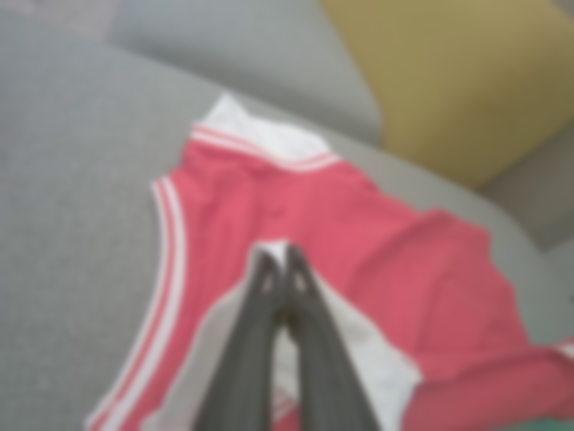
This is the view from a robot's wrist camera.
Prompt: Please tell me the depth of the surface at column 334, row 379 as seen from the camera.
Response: About 5.9 cm from the camera.

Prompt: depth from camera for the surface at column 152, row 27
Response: It's roughly 43.4 cm from the lens.

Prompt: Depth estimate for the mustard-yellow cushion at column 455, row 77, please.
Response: 60.7 cm.

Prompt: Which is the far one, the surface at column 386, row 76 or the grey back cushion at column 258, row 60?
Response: The surface at column 386, row 76, by depth.

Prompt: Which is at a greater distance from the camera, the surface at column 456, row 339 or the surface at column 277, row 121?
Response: The surface at column 277, row 121, by depth.

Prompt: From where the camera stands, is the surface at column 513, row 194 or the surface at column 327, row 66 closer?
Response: The surface at column 327, row 66 is closer to the camera.

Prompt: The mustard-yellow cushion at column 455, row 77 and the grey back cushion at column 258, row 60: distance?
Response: Roughly 40.9 cm.

